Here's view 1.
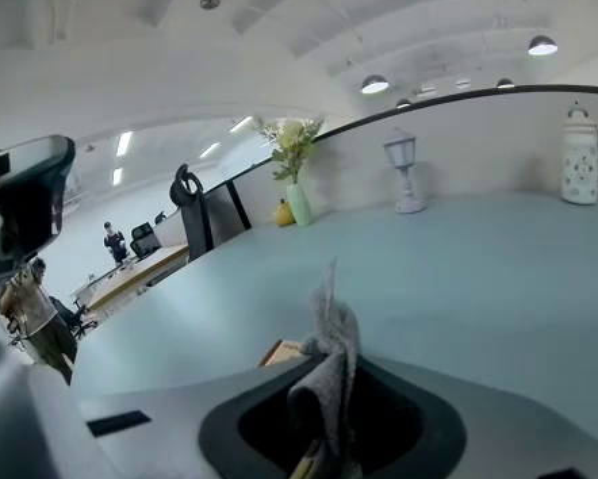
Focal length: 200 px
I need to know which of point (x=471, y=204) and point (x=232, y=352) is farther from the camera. Point (x=471, y=204)
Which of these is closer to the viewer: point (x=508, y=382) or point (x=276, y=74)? Point (x=508, y=382)
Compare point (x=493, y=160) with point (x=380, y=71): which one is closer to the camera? Point (x=493, y=160)
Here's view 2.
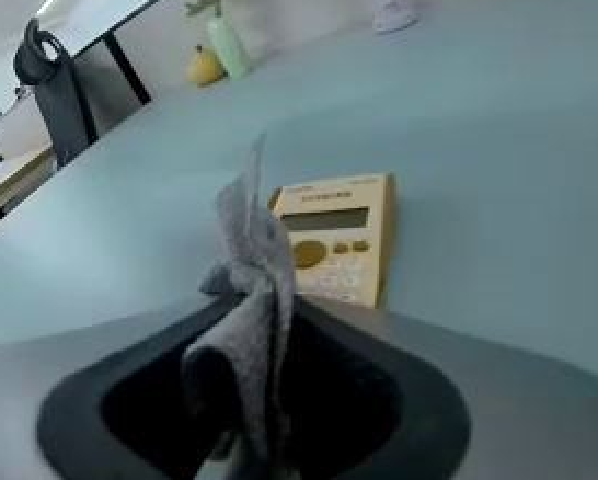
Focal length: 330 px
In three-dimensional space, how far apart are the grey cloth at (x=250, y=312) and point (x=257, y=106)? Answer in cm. Approximately 37.3 cm
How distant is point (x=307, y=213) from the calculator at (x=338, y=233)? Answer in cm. Approximately 2.6 cm
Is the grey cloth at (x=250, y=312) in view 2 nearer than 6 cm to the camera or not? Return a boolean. False
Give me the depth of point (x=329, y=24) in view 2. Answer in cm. Approximately 56.0 cm
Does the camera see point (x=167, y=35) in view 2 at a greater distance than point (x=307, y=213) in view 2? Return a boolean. True
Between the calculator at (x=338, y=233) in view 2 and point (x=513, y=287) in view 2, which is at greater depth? The calculator at (x=338, y=233) in view 2
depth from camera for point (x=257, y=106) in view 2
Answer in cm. Approximately 41.4 cm
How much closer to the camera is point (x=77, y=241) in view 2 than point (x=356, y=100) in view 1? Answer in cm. 452.2 cm
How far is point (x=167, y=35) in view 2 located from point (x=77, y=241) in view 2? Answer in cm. Approximately 63.5 cm
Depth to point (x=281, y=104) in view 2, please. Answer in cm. Approximately 38.7 cm
